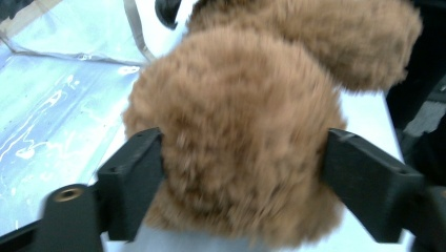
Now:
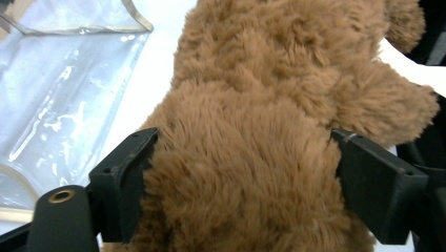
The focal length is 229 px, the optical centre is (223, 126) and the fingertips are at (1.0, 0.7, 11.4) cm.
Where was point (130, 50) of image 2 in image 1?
[131, 83]
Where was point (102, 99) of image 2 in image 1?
[92, 132]
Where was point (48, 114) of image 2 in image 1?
[24, 142]
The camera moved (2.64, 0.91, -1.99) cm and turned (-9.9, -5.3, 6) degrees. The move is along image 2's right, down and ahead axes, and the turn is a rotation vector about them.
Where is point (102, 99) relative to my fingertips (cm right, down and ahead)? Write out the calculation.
Same point in image 1: (92, 132)
Lens distortion: small
With the camera's turn undone = (92, 132) rotated by (9.9, 5.3, -6) degrees = (117, 105)
Disparity in x = 117 - 102 = 15 px
Pixels from centre = 117 - 223 = -106 px
Depth = (focal length * move right - pixels from centre * move ahead) / disparity = (229 * 2.64 - (-106) * (-1.99)) / 15 = (604.56 - 210.94) / 15 = 393.62 / 15 = 26.2 cm
Right of the camera = (x - centre x) * depth / focal length = (102 - 223) * 26.2 / 229 = -13.8 cm
Down from the camera = (y - centre y) * depth / focal length = (99 - 126) * 26.2 / 229 = -3.1 cm
Offset = (right, down, depth) - fingertips = (-13.8, -3.1, 26.2) - (1.0, 0.7, 11.4) = (-14.8, -3.8, 14.8) cm
Between the fingers? no
